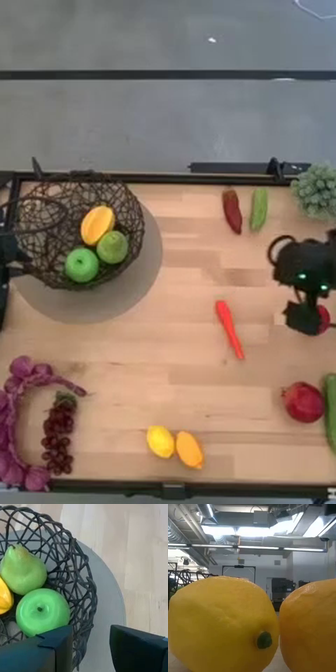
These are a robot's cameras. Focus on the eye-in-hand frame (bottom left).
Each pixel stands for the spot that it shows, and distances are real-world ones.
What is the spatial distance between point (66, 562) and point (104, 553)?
97 millimetres

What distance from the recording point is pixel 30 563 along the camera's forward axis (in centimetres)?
33.6

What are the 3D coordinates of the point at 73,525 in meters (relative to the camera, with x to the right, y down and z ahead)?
(-0.024, -0.130, 0.454)

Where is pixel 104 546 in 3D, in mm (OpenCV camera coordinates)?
(40, -82, 428)

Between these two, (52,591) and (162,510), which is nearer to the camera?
(52,591)

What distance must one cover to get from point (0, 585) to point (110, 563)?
0.201 meters

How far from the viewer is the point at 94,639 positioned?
35.2 cm

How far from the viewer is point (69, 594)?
1.212ft

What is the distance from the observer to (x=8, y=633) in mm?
367

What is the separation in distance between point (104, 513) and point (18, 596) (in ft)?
0.825

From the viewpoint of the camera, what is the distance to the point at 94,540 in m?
0.435

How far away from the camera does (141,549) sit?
0.421 metres

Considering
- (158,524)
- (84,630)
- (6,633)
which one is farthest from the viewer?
(158,524)

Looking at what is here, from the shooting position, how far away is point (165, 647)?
0.063 m

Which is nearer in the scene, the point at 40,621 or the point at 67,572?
the point at 40,621

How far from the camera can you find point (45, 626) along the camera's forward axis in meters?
0.301

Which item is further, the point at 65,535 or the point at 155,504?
the point at 155,504

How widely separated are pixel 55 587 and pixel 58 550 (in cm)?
6.6

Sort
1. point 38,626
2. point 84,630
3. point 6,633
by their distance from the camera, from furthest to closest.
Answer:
point 6,633
point 38,626
point 84,630

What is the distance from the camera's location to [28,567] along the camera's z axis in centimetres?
33.3

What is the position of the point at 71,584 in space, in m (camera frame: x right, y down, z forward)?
(-0.022, -0.006, 0.374)

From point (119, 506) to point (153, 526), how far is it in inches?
3.31

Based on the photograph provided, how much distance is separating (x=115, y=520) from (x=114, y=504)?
4.3 cm
